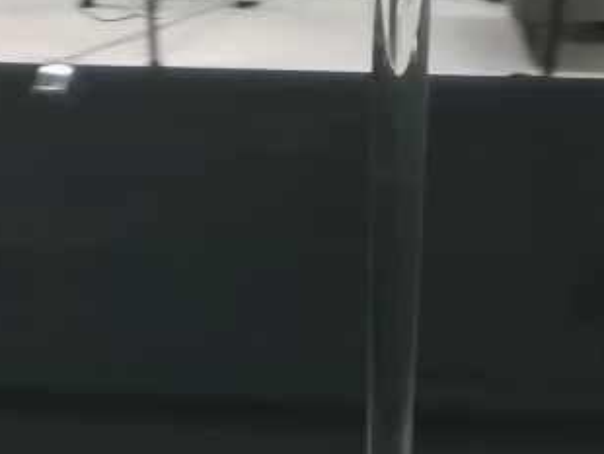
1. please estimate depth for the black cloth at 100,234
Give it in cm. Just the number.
68.5
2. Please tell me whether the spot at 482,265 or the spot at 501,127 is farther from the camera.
spot at 501,127
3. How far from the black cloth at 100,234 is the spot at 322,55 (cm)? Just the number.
175.6
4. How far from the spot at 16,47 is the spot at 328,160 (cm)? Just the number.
175.1
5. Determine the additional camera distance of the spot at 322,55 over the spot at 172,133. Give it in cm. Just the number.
162.2
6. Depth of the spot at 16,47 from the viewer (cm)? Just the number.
237.2
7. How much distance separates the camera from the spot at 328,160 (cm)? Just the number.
75.7
